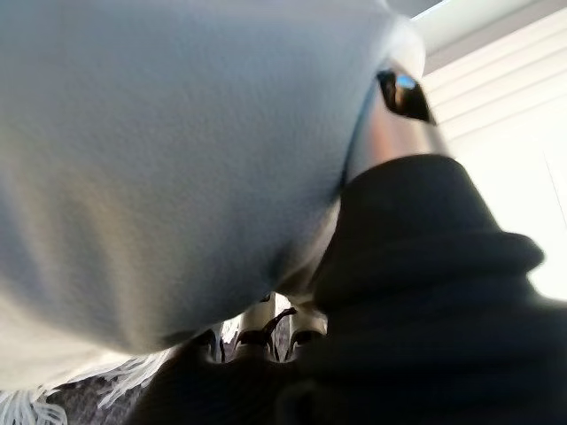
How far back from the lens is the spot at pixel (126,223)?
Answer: That's 63 mm.
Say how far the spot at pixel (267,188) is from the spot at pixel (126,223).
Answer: They're about 34 mm apart.
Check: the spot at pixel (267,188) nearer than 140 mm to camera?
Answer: Yes.
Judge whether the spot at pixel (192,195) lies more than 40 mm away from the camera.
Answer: Yes.
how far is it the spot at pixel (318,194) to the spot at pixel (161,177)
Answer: Somewhere around 37 mm.
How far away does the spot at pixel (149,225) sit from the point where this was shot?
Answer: It's 64 mm away.
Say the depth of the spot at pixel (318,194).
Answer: Around 69 mm.
